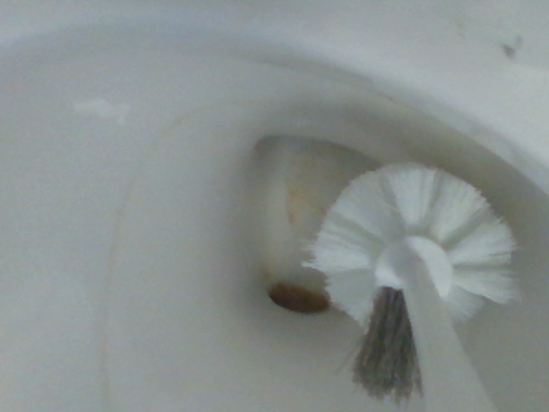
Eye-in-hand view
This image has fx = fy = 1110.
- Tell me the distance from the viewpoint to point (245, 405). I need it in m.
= 0.525
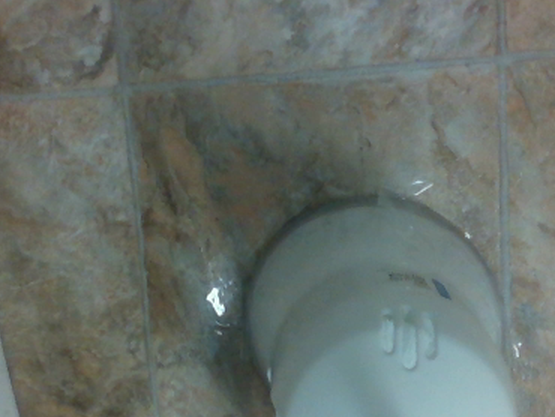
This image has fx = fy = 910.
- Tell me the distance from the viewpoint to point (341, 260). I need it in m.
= 0.420
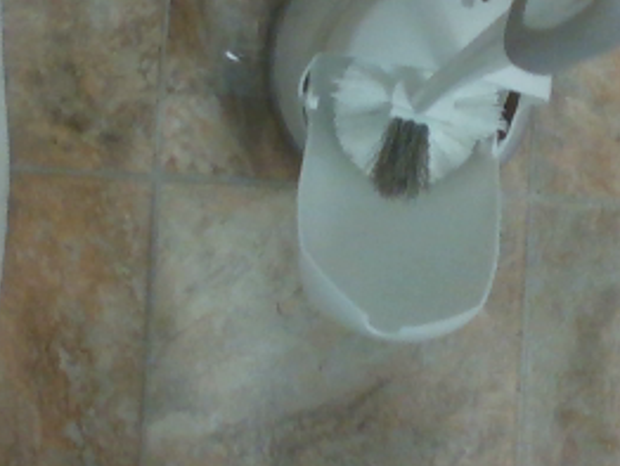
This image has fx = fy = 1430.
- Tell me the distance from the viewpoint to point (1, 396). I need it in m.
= 0.750
